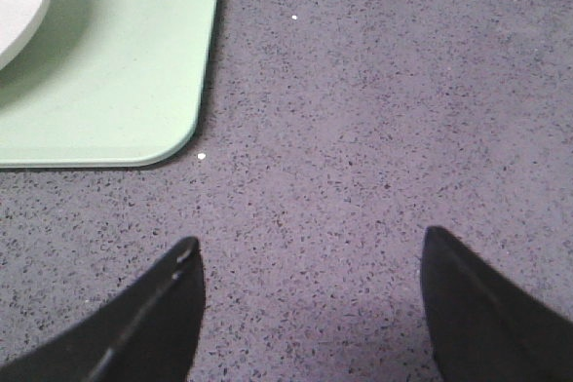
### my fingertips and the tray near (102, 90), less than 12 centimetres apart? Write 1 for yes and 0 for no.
0

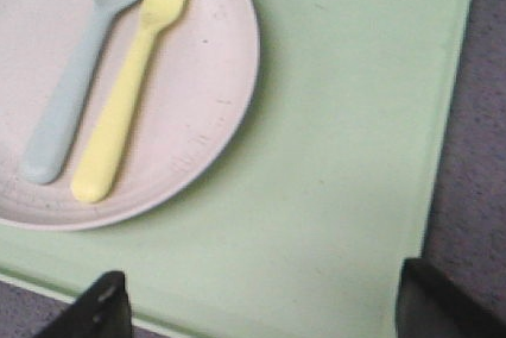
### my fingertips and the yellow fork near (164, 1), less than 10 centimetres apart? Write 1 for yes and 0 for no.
0

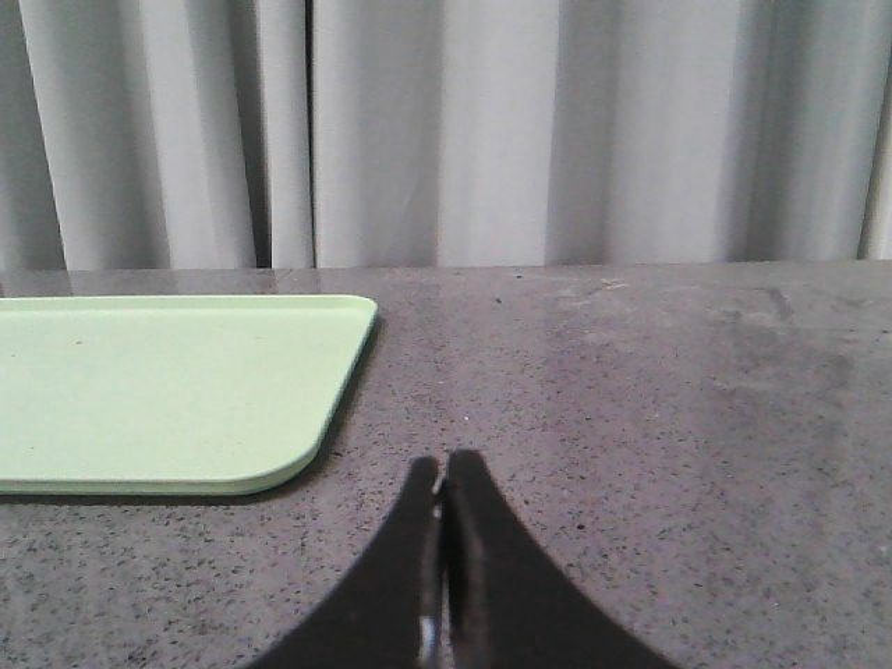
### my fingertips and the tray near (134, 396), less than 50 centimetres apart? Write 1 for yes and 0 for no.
1

